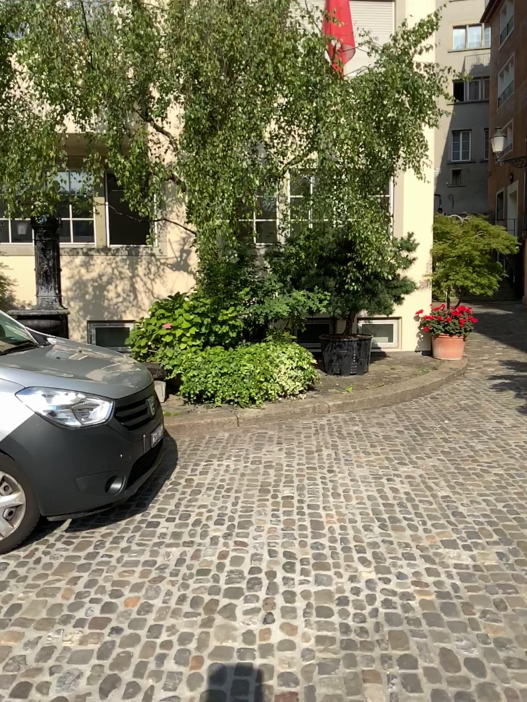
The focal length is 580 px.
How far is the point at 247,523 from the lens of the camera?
3.54 metres

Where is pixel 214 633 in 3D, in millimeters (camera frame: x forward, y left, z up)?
(2457, 213, -1200)

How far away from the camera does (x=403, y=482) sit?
4117mm

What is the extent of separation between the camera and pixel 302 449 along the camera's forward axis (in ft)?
16.4

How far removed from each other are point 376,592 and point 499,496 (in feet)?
4.98

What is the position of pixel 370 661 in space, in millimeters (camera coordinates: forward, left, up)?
(2291, -416, -1226)

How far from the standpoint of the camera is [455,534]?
10.9 feet

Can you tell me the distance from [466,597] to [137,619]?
1.51 metres

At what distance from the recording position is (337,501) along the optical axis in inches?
151

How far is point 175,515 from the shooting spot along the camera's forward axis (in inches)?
145

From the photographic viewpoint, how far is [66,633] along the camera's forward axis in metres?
2.47

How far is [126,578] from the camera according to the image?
2900 mm

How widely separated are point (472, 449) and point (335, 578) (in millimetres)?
2383

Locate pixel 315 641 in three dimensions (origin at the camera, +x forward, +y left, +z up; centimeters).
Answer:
(240, -21, -120)

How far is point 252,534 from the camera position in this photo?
3.39 m
